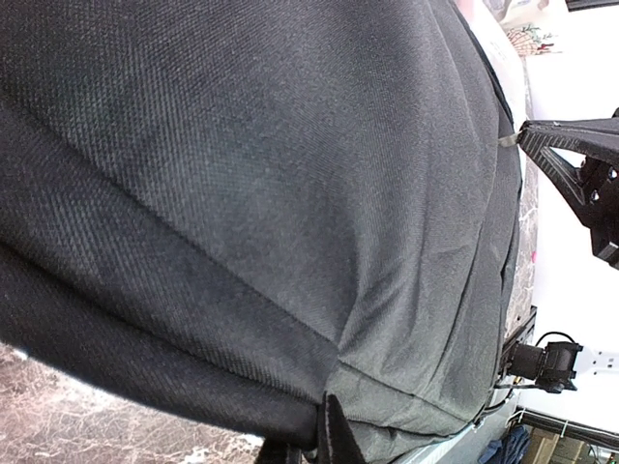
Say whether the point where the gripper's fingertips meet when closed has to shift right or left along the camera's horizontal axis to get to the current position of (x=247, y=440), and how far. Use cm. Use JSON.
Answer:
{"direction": "left", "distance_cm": 3.8}

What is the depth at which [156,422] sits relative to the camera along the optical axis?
15.1 cm

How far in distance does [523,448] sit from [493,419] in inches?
12.19

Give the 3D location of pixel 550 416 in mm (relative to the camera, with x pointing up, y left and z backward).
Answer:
(-468, -640, -590)

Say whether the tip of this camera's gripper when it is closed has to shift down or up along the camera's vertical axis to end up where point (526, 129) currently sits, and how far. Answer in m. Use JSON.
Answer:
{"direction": "up", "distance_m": 0.118}

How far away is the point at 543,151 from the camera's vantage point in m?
0.16

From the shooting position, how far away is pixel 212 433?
173 mm

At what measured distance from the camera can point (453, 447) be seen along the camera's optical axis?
1.322ft

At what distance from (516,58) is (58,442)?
0.61m

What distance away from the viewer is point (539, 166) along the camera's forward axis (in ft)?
0.56

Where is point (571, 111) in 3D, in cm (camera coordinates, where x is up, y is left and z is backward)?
(27.5, -61.0, -54.1)

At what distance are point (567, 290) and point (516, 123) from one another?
0.50 m

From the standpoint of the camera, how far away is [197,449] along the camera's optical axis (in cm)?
16.6

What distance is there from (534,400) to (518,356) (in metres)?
0.33

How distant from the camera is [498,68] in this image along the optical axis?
312 mm

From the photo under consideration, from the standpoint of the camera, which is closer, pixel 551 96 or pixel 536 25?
pixel 536 25

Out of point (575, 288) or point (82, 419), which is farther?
point (575, 288)

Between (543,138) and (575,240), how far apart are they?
2.057ft

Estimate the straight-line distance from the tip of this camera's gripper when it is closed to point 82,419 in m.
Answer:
0.13

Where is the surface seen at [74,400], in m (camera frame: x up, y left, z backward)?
(-0.084, 0.113, -0.125)

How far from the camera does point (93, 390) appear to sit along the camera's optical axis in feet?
0.43

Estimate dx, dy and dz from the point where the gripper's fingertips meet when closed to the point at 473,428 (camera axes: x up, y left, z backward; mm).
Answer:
(-283, -295, -358)

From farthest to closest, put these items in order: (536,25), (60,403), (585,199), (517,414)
1. (517,414)
2. (536,25)
3. (585,199)
4. (60,403)

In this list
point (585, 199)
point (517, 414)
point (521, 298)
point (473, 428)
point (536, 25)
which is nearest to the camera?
point (585, 199)

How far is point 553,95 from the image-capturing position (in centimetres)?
56.9

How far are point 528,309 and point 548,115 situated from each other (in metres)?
0.45
